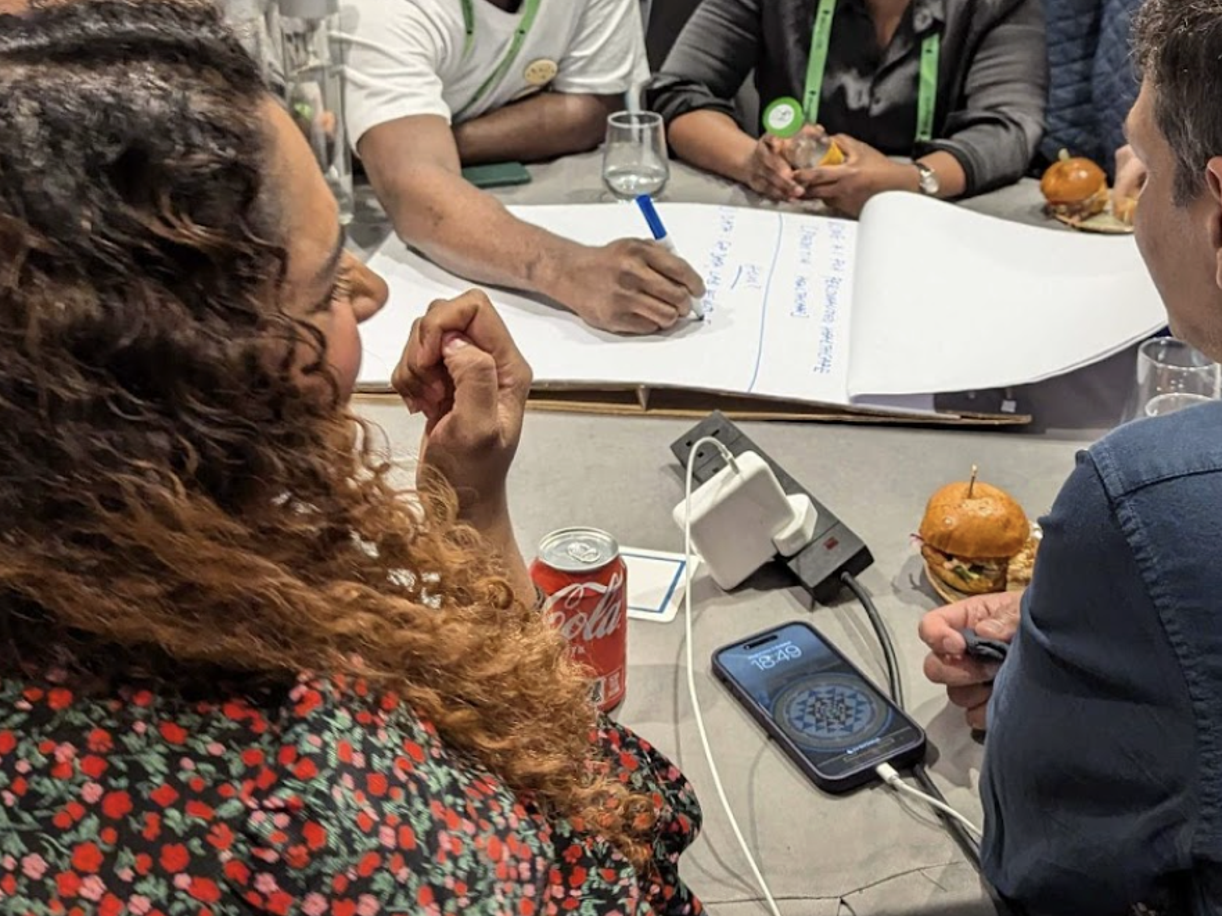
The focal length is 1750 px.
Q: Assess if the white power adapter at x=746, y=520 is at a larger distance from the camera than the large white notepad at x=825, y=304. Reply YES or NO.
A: NO
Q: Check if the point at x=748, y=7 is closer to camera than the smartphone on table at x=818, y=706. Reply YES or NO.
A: NO
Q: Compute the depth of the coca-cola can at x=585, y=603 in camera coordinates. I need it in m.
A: 1.157
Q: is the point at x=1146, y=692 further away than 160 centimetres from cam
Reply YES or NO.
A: NO
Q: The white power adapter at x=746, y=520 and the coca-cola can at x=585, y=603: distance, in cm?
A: 19.7
